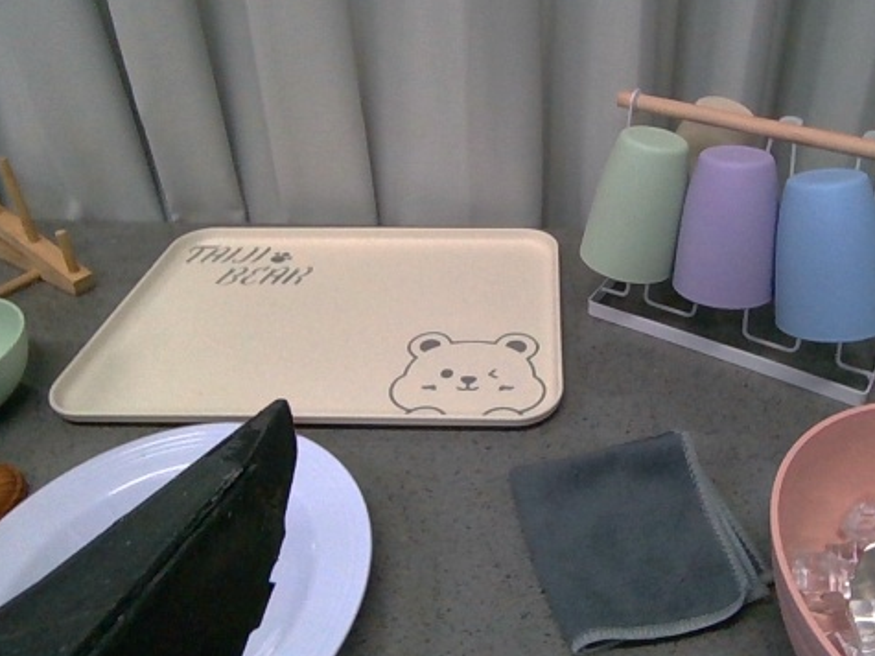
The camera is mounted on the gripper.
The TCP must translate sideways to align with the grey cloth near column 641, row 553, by 60 millimetres right.
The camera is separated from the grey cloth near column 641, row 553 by 419 millimetres.
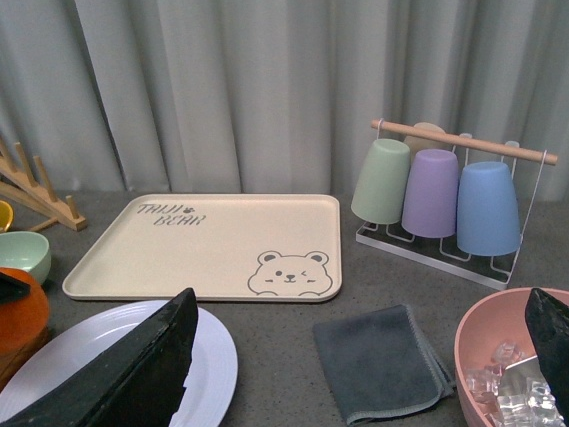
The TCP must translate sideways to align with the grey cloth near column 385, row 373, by 59 millimetres right.
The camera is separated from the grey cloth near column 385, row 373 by 415 millimetres.
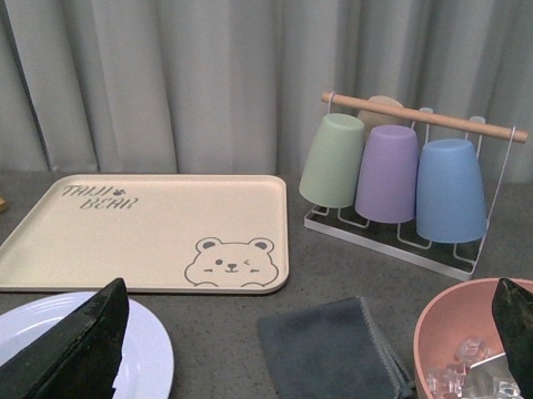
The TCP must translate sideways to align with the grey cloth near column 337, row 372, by 60 millimetres right.
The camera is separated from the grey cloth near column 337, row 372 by 416 millimetres.
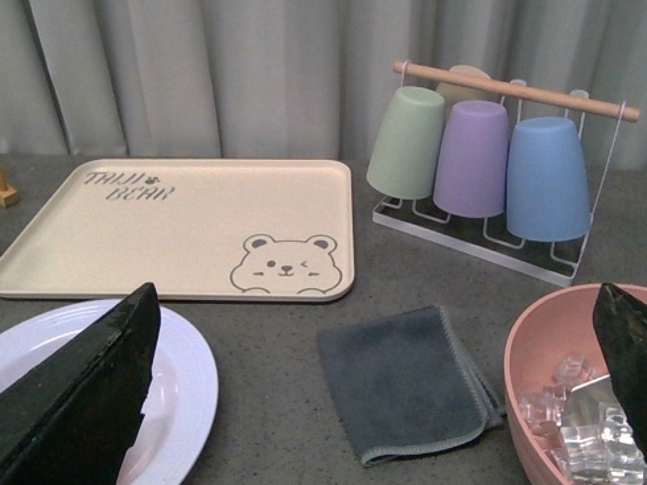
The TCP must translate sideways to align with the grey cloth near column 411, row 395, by 62 millimetres right.
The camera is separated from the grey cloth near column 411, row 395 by 416 millimetres.
